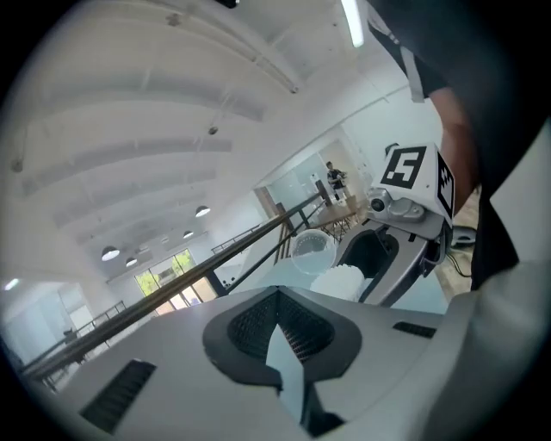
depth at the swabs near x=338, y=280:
12 centimeters
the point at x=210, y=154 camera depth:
350 centimeters
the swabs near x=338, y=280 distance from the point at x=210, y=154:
448 centimeters
